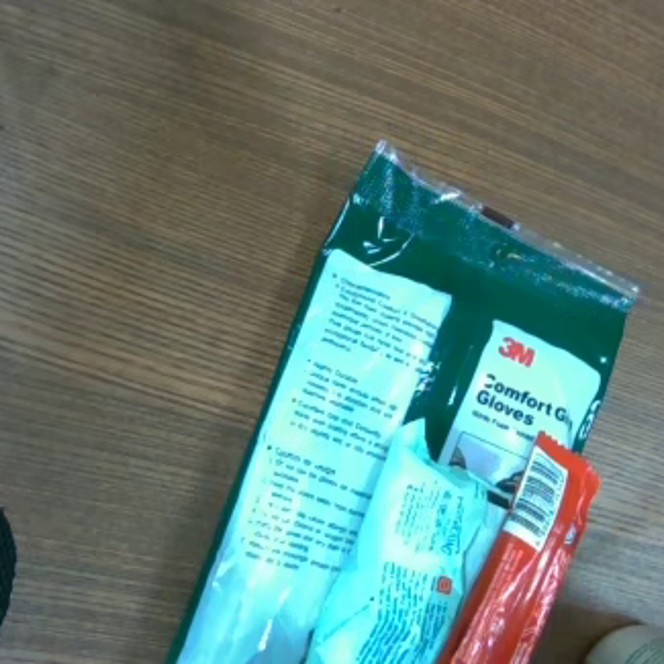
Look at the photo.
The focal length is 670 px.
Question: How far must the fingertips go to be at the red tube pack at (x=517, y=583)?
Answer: 0.147 m

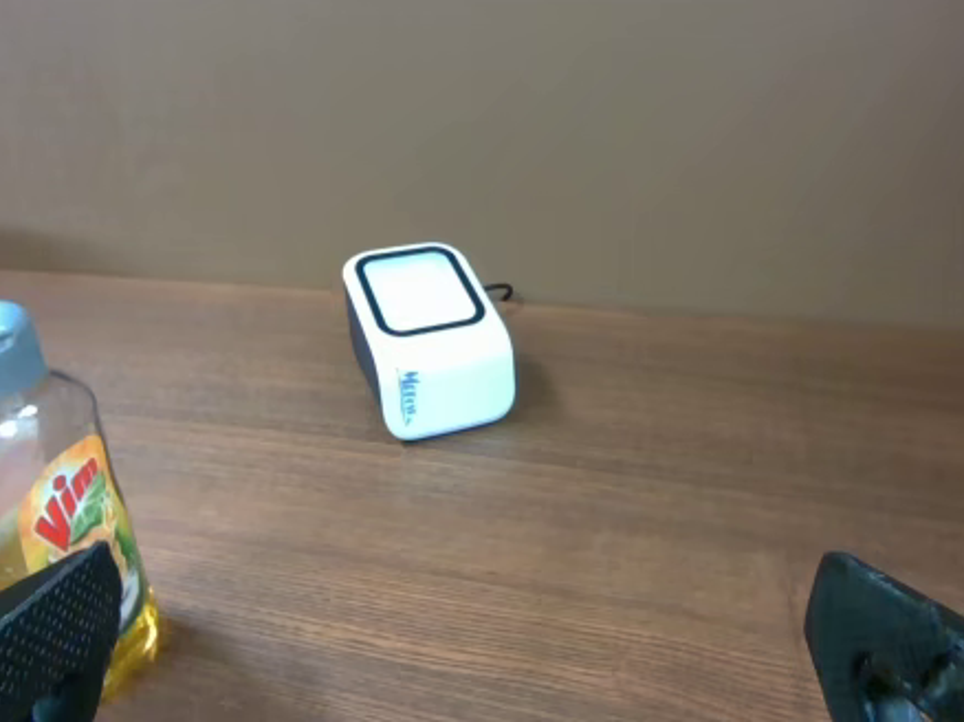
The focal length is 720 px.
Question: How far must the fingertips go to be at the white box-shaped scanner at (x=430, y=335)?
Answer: 0.352 m

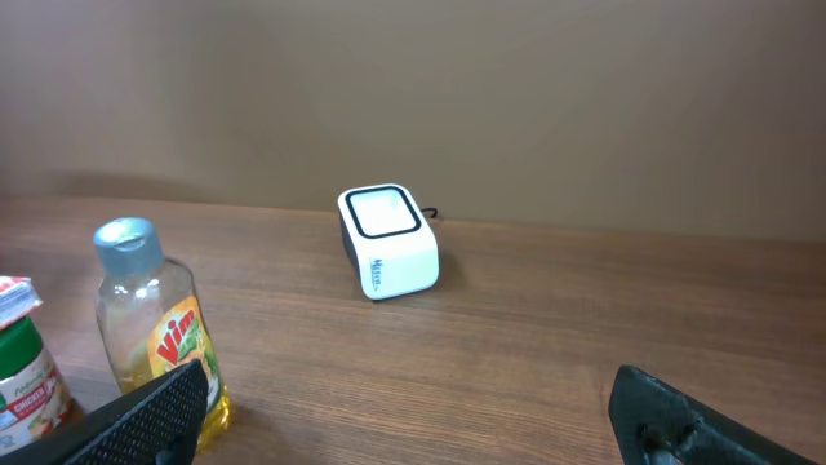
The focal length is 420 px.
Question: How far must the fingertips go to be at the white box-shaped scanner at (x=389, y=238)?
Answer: 0.352 m

